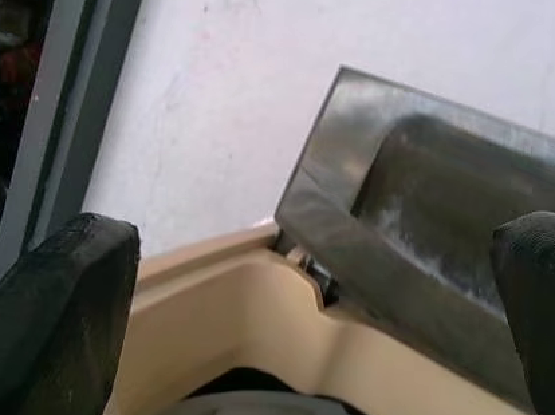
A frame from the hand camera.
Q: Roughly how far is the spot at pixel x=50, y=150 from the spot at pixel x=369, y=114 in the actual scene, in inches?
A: 17.9 inches
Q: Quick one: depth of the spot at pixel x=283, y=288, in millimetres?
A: 413 millimetres
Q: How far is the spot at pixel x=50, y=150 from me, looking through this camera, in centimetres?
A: 69.5 centimetres
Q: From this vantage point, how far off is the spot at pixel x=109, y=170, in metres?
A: 0.700 metres
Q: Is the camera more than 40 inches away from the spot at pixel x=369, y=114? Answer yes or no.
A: no
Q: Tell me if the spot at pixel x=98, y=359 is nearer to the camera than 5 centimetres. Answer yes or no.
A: no
